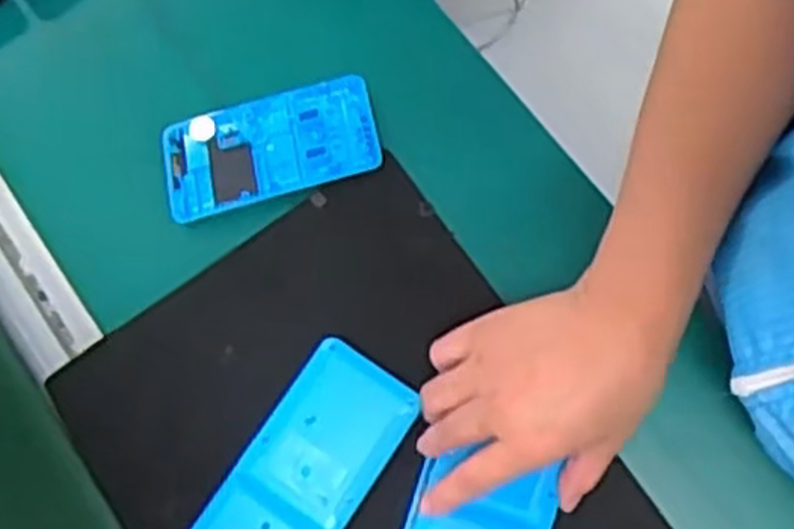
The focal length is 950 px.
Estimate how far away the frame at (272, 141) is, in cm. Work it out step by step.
Endpoints: (163, 176), (374, 117)
Actual size ≈ 14.1 cm
Size in the image = sqrt((374 - 163)^2 + (176 - 117)^2) = 219 px
Depth = focal length * actual size / size in the image = 950 * 14.1 / 219 = 61.2 cm
